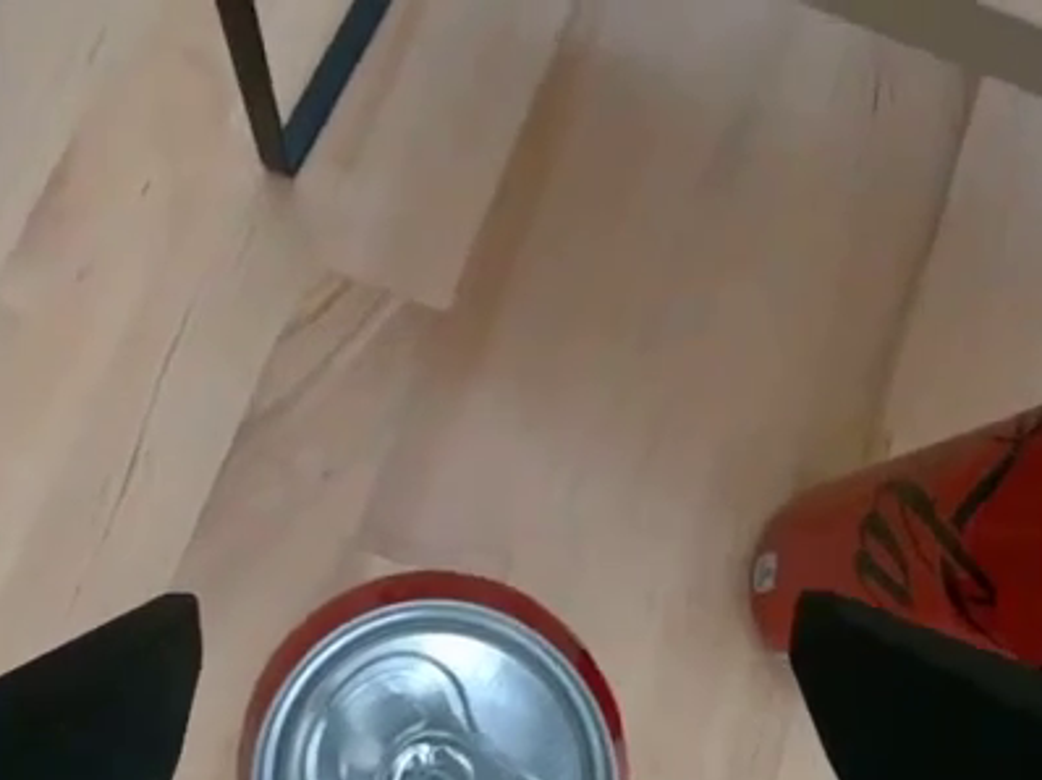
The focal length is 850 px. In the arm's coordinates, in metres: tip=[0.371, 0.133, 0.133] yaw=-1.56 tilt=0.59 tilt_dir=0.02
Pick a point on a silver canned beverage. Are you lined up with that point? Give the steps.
Silver canned beverage: pixel (435, 773)
Going straight down, the gripper lands at: (492, 625)
Offset right in the picture: about -0.009 m
Offset up in the picture: about -0.022 m
Picture right, in the arm's axes = (cos(yaw), sin(yaw)) = (cos(-1.56), sin(-1.56)) = (0.011, -1.000)
Picture up, in the arm's axes = (-sin(yaw), cos(yaw)) = (1.000, 0.011)
Move = offset right * picture right + offset up * picture up = -0.009 * (0.011, -1.000) + (-0.022) * (1.000, 0.011) = (-0.022, 0.009) m
Goal = tip + move = (0.371, 0.133) + (-0.022, 0.009) = (0.349, 0.142) m
Distance to move = sqrt((-0.022)^2 + 0.009^2) = 0.024 m
Lined up (within 0.02 m)? 0.024 >= 0.02, so no
